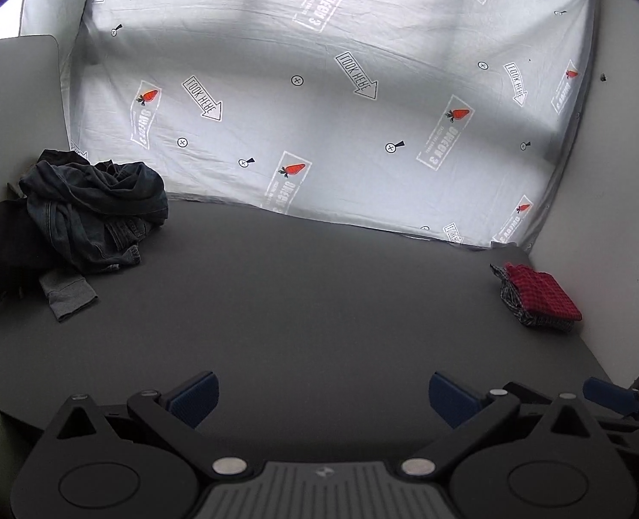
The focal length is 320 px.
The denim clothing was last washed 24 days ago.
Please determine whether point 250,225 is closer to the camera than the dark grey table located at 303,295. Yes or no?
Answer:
no
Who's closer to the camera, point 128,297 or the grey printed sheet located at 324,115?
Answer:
point 128,297
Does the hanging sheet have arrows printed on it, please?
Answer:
Yes, it does.
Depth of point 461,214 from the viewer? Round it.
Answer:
39 in
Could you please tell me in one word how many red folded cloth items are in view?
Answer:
One
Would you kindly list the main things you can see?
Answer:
Denim clothing, folded cloth, printed sheet, grey surface, gripper
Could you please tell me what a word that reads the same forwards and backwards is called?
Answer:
A palindrome
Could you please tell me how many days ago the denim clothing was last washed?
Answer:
The denim clothing was last washed 24 days ago.
